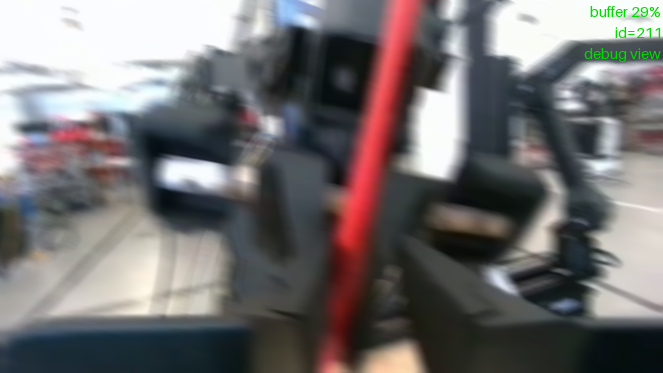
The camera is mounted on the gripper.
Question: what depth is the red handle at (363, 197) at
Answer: About 100mm from the camera.

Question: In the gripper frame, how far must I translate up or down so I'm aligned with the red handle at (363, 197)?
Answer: Move 19mm up.

